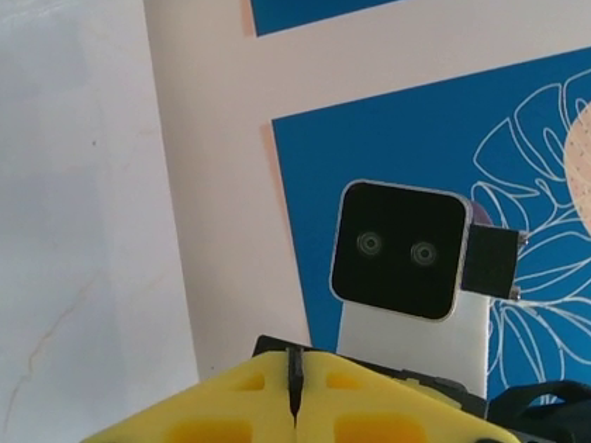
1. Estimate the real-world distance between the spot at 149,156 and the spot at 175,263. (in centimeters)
12.5
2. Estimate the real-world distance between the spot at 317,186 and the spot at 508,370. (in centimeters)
29.8
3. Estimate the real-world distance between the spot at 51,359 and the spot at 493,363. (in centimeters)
45.9
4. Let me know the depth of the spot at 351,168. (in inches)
26.4
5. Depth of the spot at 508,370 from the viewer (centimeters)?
62.6
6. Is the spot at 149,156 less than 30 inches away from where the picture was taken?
Yes.
